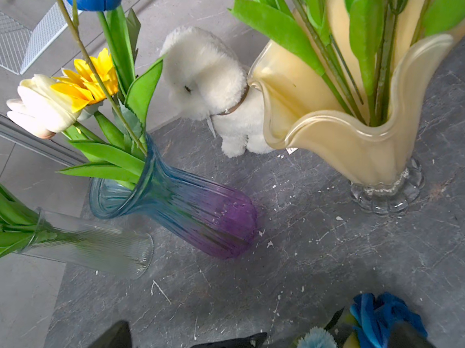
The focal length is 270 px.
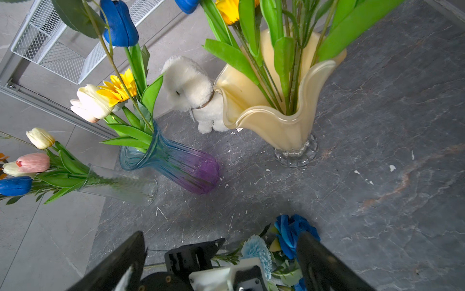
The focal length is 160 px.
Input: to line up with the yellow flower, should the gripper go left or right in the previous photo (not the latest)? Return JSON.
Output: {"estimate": "left"}
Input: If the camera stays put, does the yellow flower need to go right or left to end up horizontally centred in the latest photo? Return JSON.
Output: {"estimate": "right"}
